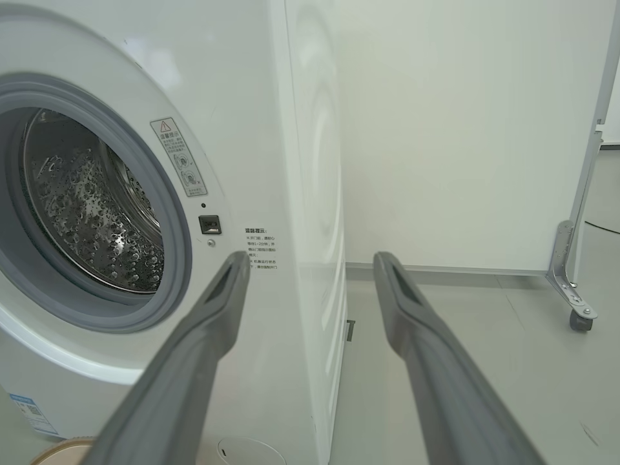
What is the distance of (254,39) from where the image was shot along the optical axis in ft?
0.762

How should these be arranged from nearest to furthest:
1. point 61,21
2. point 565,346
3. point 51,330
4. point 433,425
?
1. point 433,425
2. point 61,21
3. point 51,330
4. point 565,346

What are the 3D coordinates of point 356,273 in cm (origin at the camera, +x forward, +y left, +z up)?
(107.6, -15.8, -13.9)

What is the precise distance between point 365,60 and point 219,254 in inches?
25.05

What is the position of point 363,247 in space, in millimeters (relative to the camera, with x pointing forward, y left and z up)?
(976, -165, -47)

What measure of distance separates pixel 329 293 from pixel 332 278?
47 mm

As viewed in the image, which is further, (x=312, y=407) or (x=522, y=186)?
(x=522, y=186)

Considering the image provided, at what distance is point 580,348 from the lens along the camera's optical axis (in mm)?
735

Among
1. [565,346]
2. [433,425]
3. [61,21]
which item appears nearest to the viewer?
[433,425]

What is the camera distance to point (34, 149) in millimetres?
436

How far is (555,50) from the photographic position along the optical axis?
0.667m

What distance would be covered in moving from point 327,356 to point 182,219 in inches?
12.33

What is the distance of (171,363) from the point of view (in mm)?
64

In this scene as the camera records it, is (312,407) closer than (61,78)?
No

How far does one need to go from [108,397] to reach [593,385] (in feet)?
2.979

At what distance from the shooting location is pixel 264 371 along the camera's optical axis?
0.378m

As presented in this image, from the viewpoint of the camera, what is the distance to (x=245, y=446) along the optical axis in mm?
456

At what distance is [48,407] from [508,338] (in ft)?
3.204

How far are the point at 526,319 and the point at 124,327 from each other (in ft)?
3.042

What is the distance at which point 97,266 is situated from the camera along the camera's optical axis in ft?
1.701

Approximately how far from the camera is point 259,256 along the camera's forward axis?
12.20 inches

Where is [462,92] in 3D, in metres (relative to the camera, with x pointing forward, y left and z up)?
(0.739, -0.355, 0.327)

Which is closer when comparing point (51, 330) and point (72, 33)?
point (72, 33)
